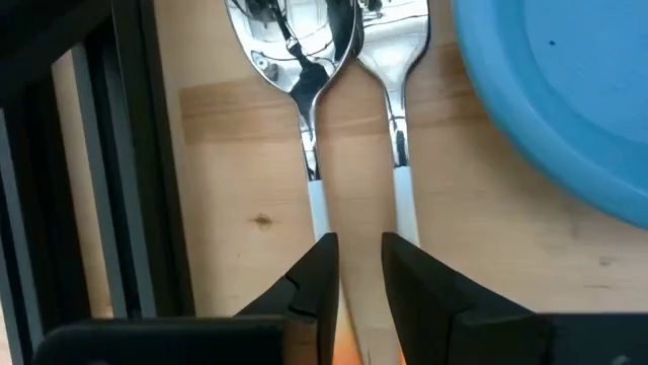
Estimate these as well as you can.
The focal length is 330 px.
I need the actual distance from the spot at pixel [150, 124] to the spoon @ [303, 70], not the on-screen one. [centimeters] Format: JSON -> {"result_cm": 5.9}
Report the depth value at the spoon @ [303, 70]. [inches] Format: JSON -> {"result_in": 4.7}
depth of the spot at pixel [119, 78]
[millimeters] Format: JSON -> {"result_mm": 111}
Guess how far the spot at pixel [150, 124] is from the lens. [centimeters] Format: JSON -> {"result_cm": 11.8}
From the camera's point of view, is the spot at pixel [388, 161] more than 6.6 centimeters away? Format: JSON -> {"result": true}
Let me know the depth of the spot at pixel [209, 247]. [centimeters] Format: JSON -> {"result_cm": 13.1}
